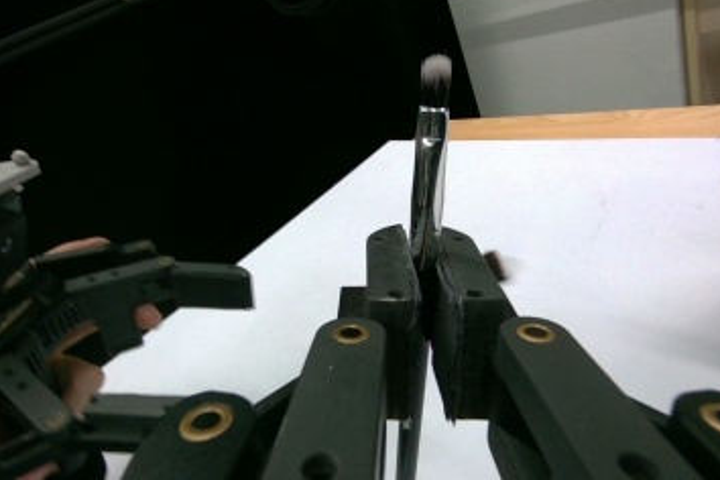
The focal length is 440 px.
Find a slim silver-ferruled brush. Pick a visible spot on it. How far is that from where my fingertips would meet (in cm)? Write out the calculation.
Where the fingertips would meet: pixel (411, 269), depth ≈ 11.2 cm
Slim silver-ferruled brush: pixel (434, 114), depth ≈ 8.7 cm
Forward = object depth − fingertip depth = 8.7 − 11.2 = -2.5 cm
Right of the fingertips ≈ 0.2 cm
Down from the fingertips ≈ -3.2 cm
Straight-line distance = √(forward² + right² + down²) = √((-2.5)² + 0.2² + (-3.2)²) = 4.1 cm
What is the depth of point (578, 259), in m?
0.31
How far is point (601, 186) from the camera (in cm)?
36.2
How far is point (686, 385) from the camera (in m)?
0.21
